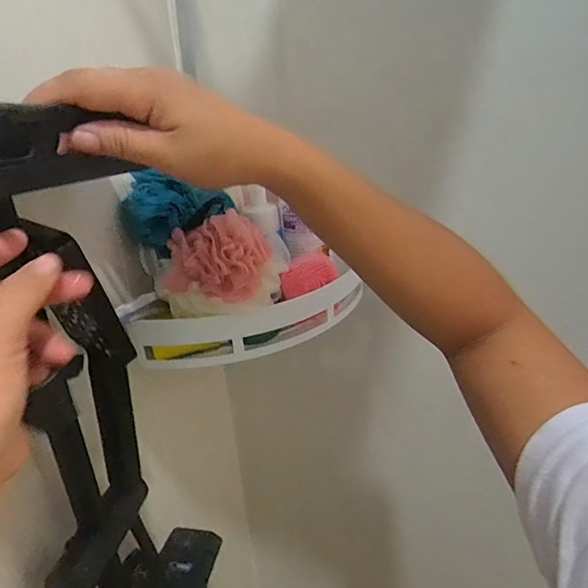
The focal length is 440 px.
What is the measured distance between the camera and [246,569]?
36.29 inches

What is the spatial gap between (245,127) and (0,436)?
0.630 feet

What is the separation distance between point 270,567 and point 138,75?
969 millimetres

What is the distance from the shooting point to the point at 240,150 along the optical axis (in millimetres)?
246

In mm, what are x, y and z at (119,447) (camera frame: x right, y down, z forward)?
(-163, 143, 411)

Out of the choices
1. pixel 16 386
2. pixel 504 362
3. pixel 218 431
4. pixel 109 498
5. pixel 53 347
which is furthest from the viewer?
pixel 218 431

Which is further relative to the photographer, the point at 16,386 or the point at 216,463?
the point at 216,463

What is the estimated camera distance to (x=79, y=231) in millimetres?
440

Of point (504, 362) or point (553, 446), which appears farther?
point (504, 362)

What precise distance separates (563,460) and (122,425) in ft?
1.14

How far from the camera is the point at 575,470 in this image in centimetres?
23.2

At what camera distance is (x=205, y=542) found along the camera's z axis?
52.3cm

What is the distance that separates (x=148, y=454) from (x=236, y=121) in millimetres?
469

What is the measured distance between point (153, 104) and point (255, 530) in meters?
0.89

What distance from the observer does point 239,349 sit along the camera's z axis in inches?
18.50

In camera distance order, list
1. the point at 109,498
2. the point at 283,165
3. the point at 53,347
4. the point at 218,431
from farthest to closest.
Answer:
the point at 218,431, the point at 109,498, the point at 283,165, the point at 53,347

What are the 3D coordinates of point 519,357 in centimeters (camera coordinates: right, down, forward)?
(15.0, 4.2, 29.2)

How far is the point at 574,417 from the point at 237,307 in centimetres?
29.1

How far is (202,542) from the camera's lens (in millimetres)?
523

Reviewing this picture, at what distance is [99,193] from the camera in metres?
0.45

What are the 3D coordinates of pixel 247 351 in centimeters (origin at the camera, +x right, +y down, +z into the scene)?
(-5.1, 6.2, 47.7)

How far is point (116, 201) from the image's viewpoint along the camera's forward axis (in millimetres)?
464

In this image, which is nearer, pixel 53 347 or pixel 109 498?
pixel 53 347
